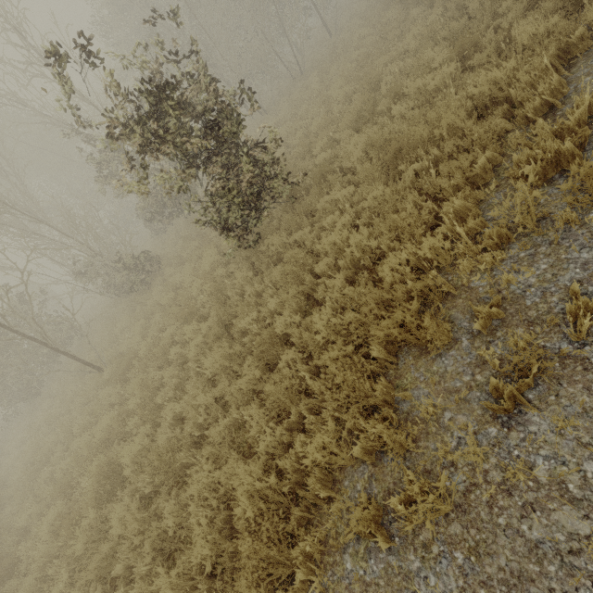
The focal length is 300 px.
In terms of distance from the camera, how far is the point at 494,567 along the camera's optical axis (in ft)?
7.01

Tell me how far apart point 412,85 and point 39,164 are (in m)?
30.0

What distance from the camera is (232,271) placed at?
8.64 m

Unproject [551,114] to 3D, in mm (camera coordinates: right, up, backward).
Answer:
(3615, 2579, -4199)

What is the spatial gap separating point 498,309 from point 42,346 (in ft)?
65.7

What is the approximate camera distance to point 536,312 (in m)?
2.88

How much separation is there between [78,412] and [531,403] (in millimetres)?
12972

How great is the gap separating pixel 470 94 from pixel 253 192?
4284mm

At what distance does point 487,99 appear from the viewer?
509 centimetres

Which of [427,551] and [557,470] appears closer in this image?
[557,470]

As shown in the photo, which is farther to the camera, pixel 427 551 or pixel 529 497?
pixel 427 551

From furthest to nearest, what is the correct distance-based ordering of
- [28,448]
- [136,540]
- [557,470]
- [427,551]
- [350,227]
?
[28,448] → [350,227] → [136,540] → [427,551] → [557,470]

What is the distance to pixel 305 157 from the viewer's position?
10180mm

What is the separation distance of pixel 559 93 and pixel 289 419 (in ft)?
19.5

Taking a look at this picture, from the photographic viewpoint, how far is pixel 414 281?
3.68m

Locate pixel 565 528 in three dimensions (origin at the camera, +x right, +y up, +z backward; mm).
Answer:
(1837, -1584, -2023)

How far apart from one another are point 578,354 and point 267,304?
4.72 meters

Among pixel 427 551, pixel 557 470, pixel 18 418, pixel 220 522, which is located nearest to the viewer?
pixel 557 470

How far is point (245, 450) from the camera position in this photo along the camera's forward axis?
4.65 m

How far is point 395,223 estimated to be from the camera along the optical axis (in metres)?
4.71

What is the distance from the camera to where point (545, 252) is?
314 centimetres

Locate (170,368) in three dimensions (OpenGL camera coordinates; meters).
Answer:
(-3.11, -1.77, -7.29)

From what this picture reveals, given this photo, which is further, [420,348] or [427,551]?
[420,348]
